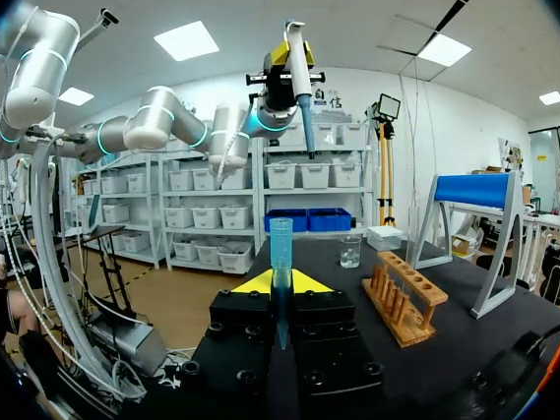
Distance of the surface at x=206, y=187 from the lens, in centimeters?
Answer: 215 centimeters.
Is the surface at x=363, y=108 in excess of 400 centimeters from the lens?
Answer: No.
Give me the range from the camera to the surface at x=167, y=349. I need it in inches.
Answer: 38 inches.
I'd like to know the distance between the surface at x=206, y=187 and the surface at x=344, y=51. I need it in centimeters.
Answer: 232 centimeters.
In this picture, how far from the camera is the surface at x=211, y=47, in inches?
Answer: 68 inches.
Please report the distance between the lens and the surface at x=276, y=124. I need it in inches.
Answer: 18 inches.
